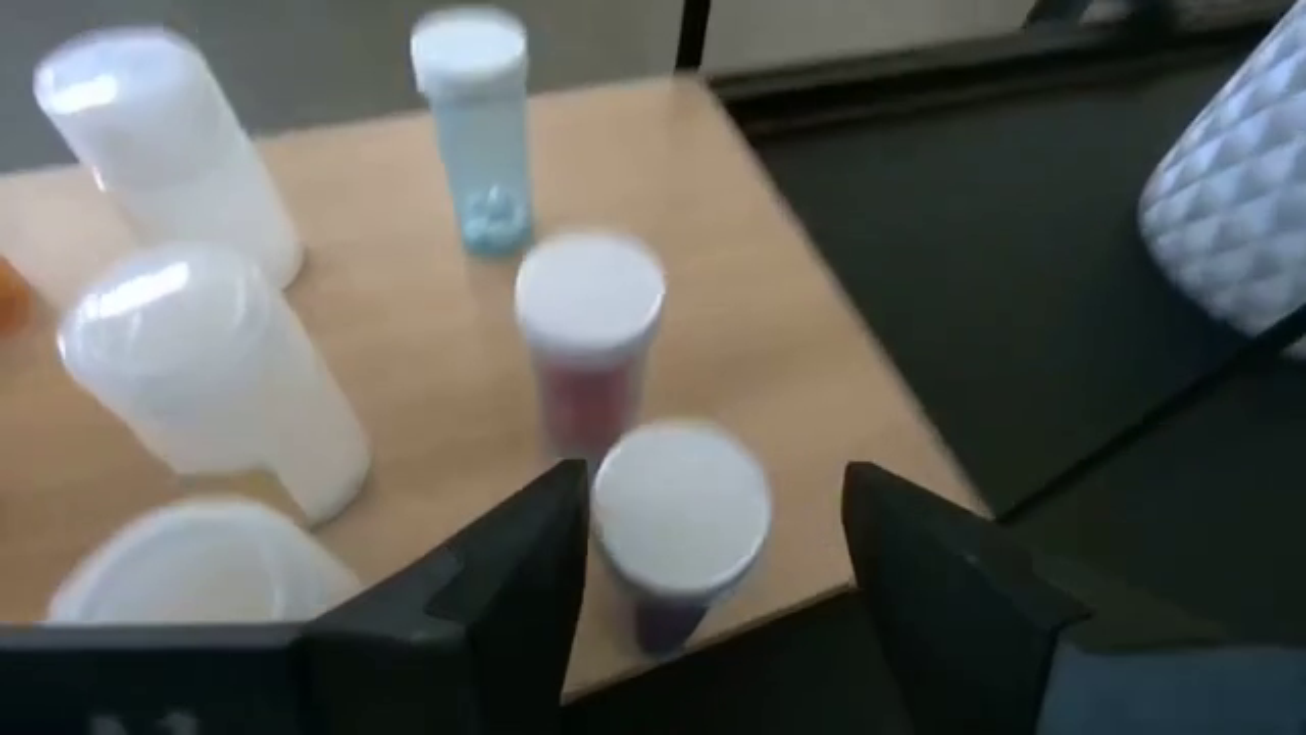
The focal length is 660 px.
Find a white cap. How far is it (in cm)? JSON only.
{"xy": [682, 493], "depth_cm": 9.6}
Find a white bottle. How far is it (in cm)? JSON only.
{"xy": [125, 84], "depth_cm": 13.6}
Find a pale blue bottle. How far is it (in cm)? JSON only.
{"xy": [470, 39], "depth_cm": 15.4}
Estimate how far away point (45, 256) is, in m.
0.18
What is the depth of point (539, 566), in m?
0.08
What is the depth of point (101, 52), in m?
0.14
